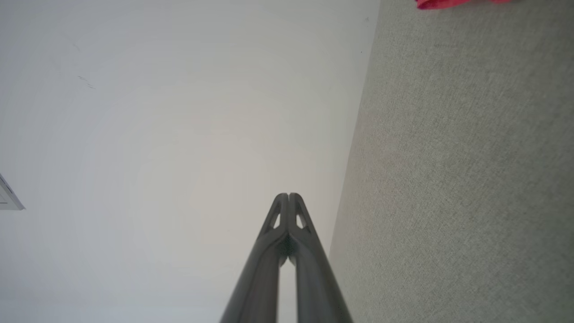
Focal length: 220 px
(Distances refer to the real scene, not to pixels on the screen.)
[request] How far are point x=67, y=221 and point x=423, y=226 from each other?
[reply] 36.9in
[request] i need the depth for point x=423, y=226
[reply] 7.4in
[request] What is the range offset of point x=140, y=267 behind point x=215, y=140?
[reply] 4.9in
[request] what depth is point x=315, y=46 at
[reply] 21.0in
[request] i need the depth for point x=67, y=221
[reply] 25.8in
[request] What is the distance between the camera and point x=139, y=171?
[reply] 24.8in
